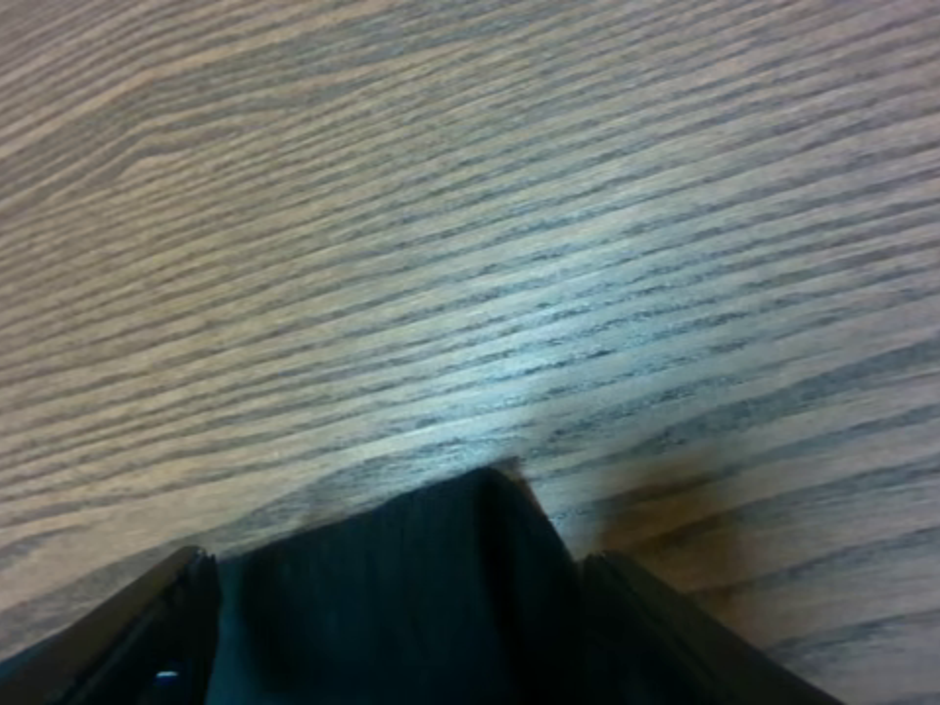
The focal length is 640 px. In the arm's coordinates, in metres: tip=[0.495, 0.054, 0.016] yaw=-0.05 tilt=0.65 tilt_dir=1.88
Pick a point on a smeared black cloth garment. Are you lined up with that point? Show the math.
Smeared black cloth garment: pixel (427, 604)
Spot straight below the gripper: (426, 562)
Offset right in the image ≈ 0.000 m
Offset up in the image ≈ -0.007 m
Image right, in the arm's axes = (cos(yaw), sin(yaw)) = (cos(-0.05), sin(-0.05)) = (0.999, -0.050)
Image up, in the arm's axes = (-sin(yaw), cos(yaw)) = (0.050, 0.999)
Move = offset right × image right + offset up × image up = 0.000 × (0.999, -0.050) + (-0.007) × (0.050, 0.999) = (0.000, -0.007) m
Target = tip + move = (0.495, 0.054) + (0.000, -0.007) = (0.495, 0.047) m
Length of the move = √(0.000² + (-0.007)²) = 0.007 m
Lined up (within 0.02 m)? 0.007 < 0.02, so yes
